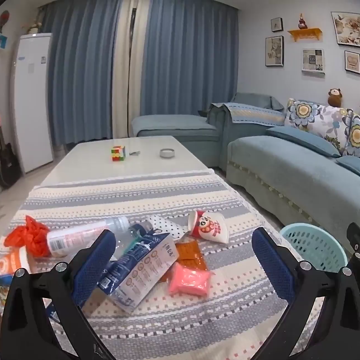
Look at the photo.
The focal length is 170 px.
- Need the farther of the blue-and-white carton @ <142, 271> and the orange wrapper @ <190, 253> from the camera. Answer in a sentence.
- Out of the blue-and-white carton @ <142, 271> and the orange wrapper @ <190, 253>, the one further from the camera is the orange wrapper.
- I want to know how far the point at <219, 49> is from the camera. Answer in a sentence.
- The range from the camera to the point at <219, 49> is 201.3 cm.
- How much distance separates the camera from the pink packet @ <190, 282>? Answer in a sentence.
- Along the camera's viewing axis, the pink packet @ <190, 282> is 21.4 cm out.
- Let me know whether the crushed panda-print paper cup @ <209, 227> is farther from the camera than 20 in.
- no
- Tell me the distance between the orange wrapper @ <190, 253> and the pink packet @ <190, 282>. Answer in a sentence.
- Between the orange wrapper @ <190, 253> and the pink packet @ <190, 282>, the distance is 6.7 cm.
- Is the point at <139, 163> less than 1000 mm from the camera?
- yes
